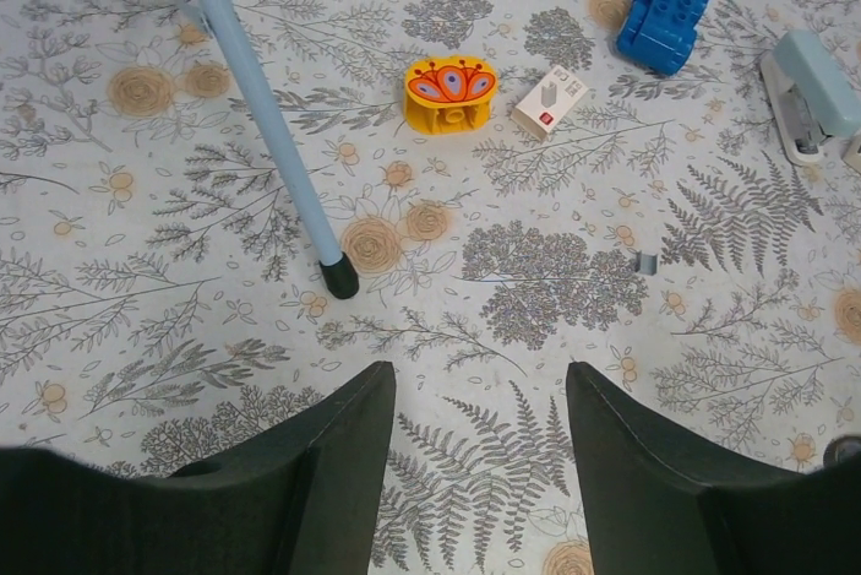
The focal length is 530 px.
Q1. Along whichever side is longest, how long is the small white box at (559, 91)?
A1. About 5.6 cm, I think.

Q2. how wide would u say the small white box at (559, 91) is
A2. It's about 3.0 cm across.

Q3. How far does the camera sit from the stapler at (815, 103)?
A3. Around 39.9 cm.

